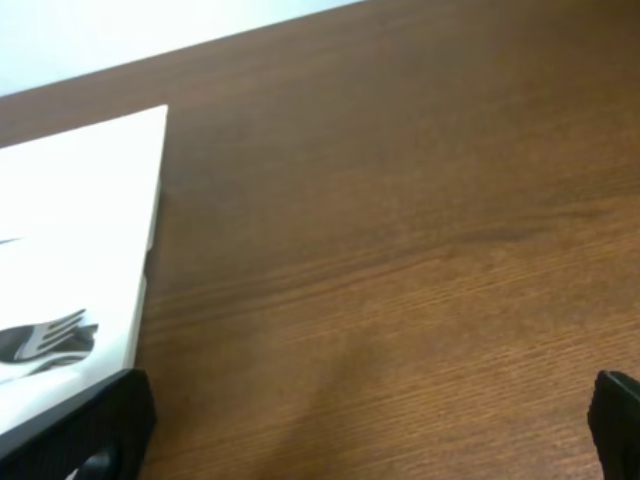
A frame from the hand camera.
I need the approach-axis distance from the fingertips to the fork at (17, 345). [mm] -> 150 mm
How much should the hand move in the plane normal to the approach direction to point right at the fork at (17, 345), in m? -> 0.215 m left; 0.113 m down
